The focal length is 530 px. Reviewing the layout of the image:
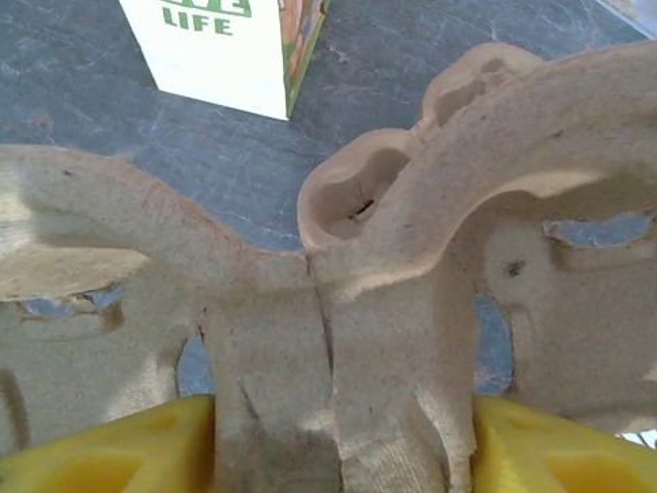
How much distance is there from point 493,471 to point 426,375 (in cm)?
2.0

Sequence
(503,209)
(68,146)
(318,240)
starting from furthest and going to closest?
(68,146) > (318,240) > (503,209)

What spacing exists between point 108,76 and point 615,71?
0.442m

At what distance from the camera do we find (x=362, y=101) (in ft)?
1.412

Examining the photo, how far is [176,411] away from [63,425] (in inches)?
1.79

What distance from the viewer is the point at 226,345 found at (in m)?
0.072

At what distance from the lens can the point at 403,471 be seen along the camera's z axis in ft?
0.230

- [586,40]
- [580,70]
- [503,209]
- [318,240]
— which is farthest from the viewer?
[586,40]

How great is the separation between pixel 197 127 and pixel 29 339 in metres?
0.334

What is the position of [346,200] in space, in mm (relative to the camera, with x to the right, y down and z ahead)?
(12, -30, 353)

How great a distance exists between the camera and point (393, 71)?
17.34 inches

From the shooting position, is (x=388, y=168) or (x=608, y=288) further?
(x=388, y=168)

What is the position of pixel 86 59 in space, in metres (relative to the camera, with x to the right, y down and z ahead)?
(-0.200, -0.155, 0.435)

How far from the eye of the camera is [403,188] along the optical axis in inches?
2.53

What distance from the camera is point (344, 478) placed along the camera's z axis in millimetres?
71

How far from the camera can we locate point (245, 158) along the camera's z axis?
41.1 centimetres

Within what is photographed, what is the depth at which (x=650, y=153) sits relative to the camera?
6.6 cm

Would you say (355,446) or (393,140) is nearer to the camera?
(355,446)

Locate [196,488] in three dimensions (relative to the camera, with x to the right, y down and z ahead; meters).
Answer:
(-0.020, 0.037, 0.083)

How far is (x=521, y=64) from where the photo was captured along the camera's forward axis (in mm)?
364

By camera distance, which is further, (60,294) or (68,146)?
(68,146)

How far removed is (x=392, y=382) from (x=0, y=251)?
0.175ft
